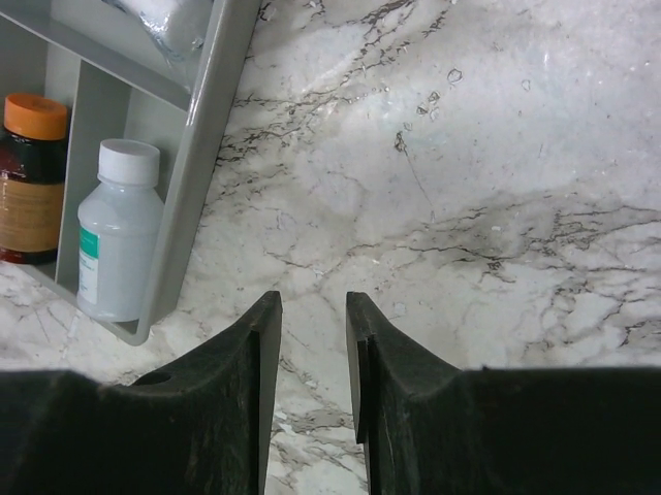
Prompt: Checking: how far is pixel 4,216 from my camera right now? Answer in inches.
Response: Pixel 4,216 has a depth from the camera of 9.3 inches.

Prompt: Is pixel 235,305 located more distant from the camera compared to pixel 432,287?
Response: Yes.

Prompt: which is deeper pixel 432,36 or pixel 4,234
Response: In this photo, of pixel 432,36 and pixel 4,234, the more distant one is pixel 4,234.

Prompt: For my depth test, please say which of pixel 125,270 and pixel 560,25 is the farther object.
Response: Of the two, pixel 125,270 and pixel 560,25, the farther is pixel 125,270.

Prompt: how far is it pixel 432,36 to pixel 432,287
Answer in inches.
Response: A straight line from pixel 432,36 to pixel 432,287 would be 4.5 inches long.

Prompt: Can you estimate how far pixel 235,305 is from pixel 125,270? Answer in inches.
Response: The actual distance between pixel 125,270 and pixel 235,305 is close to 2.6 inches.

